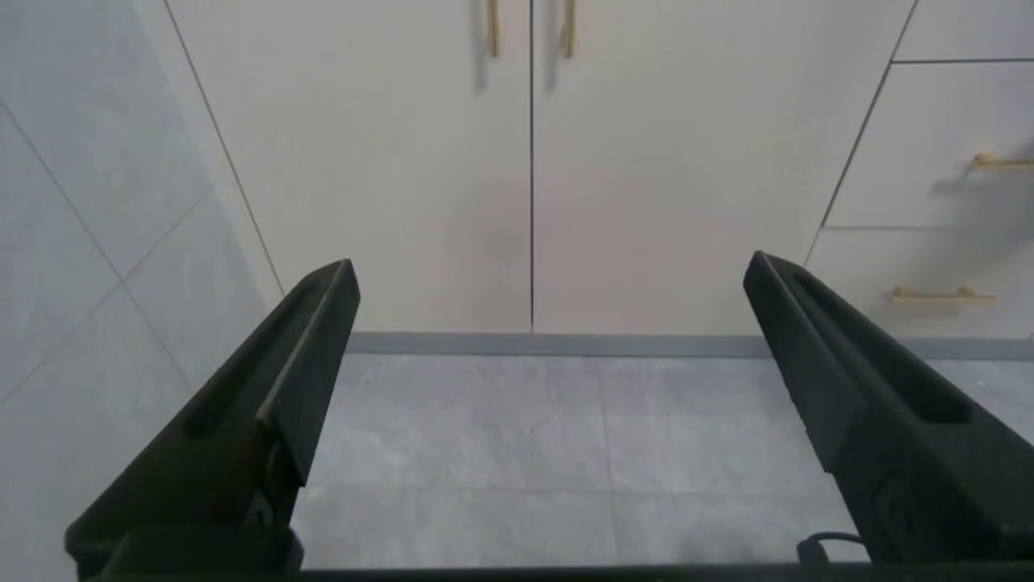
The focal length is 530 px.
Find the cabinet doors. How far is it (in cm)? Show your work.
Position in the image: (677, 146)
Edge pixels: (535, 168), (842, 168)
Apparent span = 842 - 535 = 307 px
Physical span ~ 41.1 cm
Distance = focal length * physical span / apparent span = 530 * 41.1 / 307 = 71.0 cm
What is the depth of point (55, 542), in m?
0.503
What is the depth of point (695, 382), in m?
0.984
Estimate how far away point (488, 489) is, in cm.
83.1
